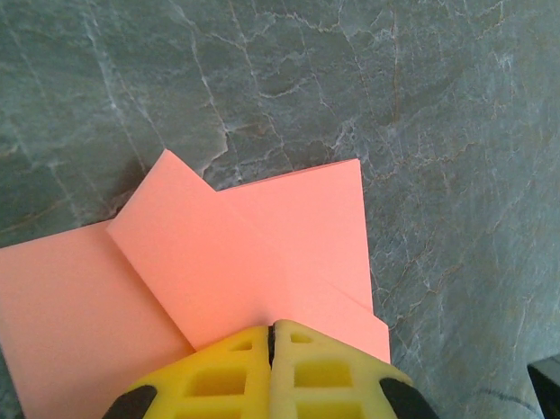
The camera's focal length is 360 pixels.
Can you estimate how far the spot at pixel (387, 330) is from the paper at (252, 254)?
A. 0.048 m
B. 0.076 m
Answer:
B
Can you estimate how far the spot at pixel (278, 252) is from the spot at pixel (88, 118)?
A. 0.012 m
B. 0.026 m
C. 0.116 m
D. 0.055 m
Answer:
D
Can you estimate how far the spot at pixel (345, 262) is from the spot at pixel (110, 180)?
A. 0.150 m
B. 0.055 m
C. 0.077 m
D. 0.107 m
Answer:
C
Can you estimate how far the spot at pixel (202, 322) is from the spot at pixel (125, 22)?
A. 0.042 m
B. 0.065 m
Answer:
B
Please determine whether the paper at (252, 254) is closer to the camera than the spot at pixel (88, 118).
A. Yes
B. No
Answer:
B
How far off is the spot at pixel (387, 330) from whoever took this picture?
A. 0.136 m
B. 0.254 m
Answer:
A
